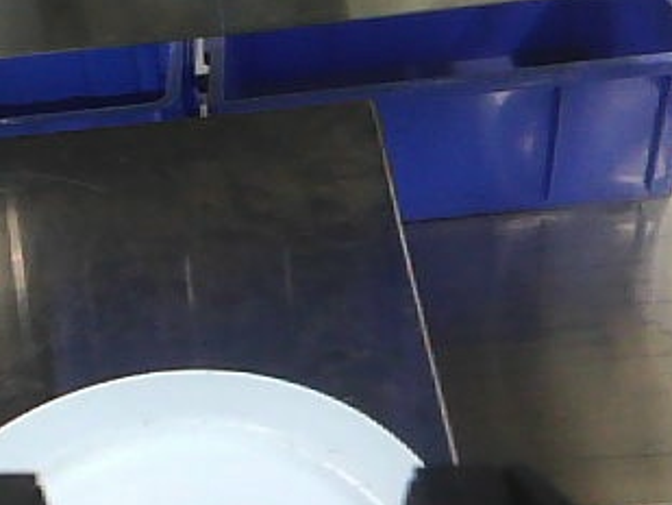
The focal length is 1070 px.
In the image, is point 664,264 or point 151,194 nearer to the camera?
point 151,194

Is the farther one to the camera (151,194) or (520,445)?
(520,445)

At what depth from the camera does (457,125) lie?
1.060 meters

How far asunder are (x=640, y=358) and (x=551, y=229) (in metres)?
0.192

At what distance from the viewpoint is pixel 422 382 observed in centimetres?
39.9

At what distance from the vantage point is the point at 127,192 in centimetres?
49.8

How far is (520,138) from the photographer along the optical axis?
107.6 cm

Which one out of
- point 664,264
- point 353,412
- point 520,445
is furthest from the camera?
point 664,264

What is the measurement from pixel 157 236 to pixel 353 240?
0.284 feet

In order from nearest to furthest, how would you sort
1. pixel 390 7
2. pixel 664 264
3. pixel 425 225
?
pixel 390 7 → pixel 664 264 → pixel 425 225

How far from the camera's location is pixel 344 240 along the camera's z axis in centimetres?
46.4

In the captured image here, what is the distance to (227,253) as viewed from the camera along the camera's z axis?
461 mm

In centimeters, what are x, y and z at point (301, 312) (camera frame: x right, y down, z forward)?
(-1.4, 2.4, 43.0)

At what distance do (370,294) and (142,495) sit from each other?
128 millimetres

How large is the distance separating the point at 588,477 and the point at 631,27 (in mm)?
518

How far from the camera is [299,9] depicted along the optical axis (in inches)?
20.29

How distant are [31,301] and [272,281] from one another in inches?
4.03

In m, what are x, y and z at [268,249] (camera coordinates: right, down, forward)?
(-0.029, -0.002, 0.462)

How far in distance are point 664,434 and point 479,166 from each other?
0.321 metres

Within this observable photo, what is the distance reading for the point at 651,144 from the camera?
3.605 ft

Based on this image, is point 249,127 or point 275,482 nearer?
point 275,482

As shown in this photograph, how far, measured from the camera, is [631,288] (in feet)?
3.440

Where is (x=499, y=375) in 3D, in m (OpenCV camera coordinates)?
(0.141, 0.108, 0.972)
